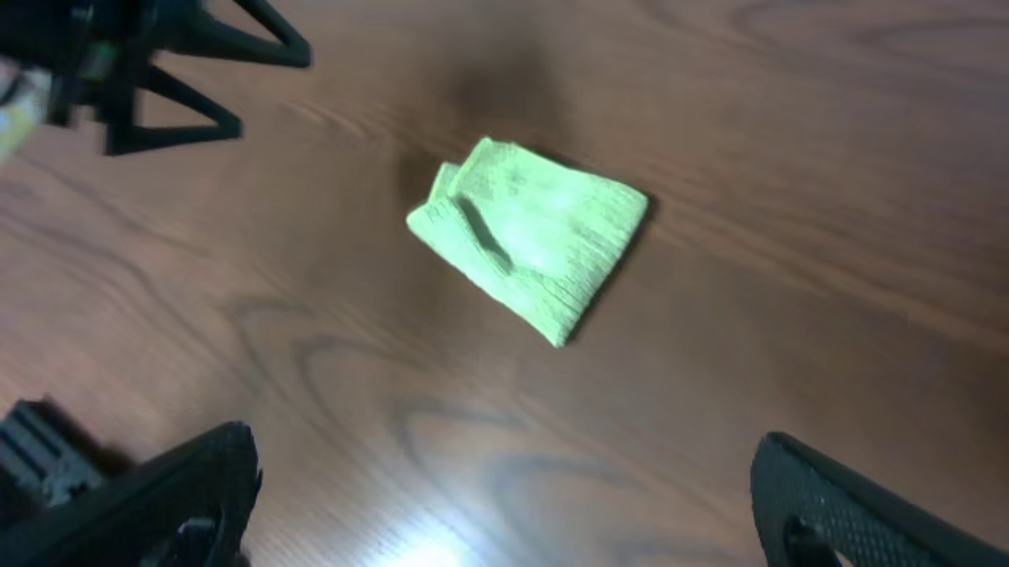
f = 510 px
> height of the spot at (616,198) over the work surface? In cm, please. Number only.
3.6
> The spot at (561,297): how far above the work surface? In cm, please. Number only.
3.7
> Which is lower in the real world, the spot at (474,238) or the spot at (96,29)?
spot at (474,238)
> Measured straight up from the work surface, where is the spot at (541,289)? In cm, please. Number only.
4.3
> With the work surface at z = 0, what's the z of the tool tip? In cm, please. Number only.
29.0
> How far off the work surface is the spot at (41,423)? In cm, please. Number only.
1.8
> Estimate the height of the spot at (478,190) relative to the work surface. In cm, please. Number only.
5.2
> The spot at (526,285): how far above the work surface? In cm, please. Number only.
4.7
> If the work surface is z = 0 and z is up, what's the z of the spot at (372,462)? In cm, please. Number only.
0.0
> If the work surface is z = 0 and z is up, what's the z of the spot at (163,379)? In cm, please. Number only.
0.0
